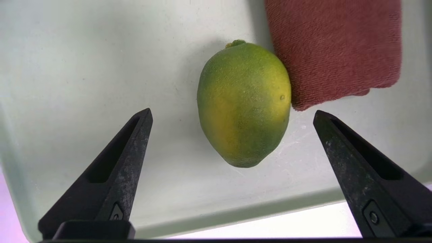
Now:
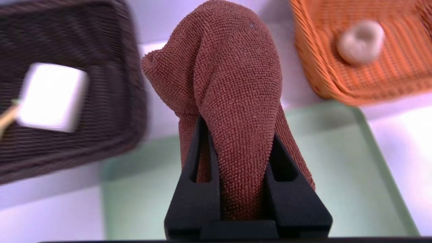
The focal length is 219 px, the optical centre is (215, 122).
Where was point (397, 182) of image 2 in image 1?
out of view
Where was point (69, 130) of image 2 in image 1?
out of view
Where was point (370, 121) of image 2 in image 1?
out of view
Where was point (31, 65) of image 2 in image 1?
out of view
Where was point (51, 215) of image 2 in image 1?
out of view
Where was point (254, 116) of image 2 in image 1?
moved
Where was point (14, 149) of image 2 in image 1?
out of view
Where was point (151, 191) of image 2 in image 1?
[38, 27]
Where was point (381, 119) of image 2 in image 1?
out of view
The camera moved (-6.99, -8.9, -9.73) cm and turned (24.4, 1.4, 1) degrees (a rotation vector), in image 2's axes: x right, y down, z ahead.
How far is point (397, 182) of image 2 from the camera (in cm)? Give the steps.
Match in image 1: out of view, so can't triangulate
Depth ≈ 30.4 cm
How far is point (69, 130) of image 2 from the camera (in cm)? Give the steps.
Match in image 1: out of view, so can't triangulate
Depth ≈ 28.4 cm
